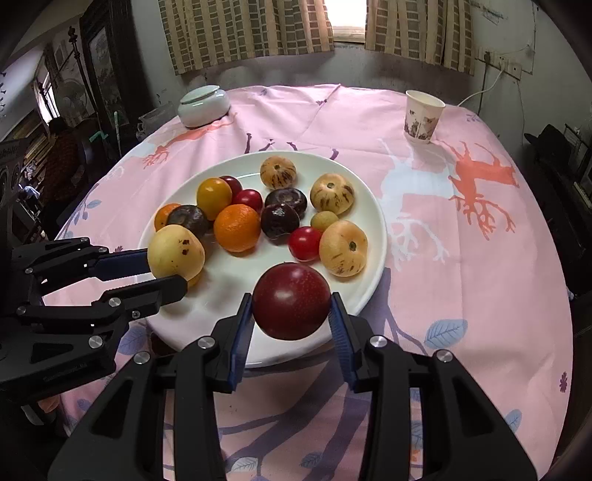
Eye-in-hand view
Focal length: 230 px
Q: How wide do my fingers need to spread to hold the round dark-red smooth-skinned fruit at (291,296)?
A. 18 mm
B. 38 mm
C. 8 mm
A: B
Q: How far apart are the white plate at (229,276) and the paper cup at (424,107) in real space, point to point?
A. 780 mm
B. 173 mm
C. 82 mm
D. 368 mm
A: D
